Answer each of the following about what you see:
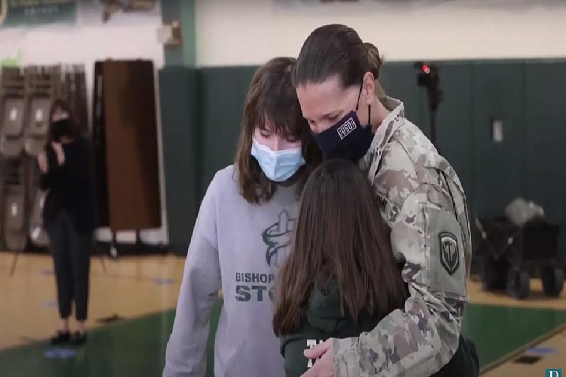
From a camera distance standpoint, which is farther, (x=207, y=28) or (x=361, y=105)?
(x=207, y=28)

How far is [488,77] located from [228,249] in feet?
20.2

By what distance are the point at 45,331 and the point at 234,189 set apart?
442 cm

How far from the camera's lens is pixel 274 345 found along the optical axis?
2133mm

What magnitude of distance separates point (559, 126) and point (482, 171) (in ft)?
2.63

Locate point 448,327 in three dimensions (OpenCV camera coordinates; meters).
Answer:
(0.31, 0.26, 1.61)

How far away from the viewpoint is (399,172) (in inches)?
65.8

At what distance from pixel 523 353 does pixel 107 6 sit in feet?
21.0

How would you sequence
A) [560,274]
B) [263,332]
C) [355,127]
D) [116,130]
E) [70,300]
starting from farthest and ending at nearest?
[116,130] > [560,274] > [70,300] > [263,332] > [355,127]

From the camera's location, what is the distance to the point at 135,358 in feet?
17.6

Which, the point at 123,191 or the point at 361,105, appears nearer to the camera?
the point at 361,105

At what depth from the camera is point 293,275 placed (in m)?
1.74

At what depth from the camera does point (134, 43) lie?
966 centimetres

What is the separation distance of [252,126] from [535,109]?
6098mm

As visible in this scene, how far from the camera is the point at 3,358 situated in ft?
18.0

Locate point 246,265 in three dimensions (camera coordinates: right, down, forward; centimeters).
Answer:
(-9, 19, 212)

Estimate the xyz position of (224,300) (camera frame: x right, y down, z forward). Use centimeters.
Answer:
(-14, 28, 215)

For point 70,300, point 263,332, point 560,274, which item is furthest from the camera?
point 560,274

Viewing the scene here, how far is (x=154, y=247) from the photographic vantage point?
9.49 metres

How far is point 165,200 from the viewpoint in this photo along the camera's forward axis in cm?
950

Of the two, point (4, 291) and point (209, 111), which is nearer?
point (4, 291)

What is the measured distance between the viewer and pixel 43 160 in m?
5.79

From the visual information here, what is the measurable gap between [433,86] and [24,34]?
539 cm
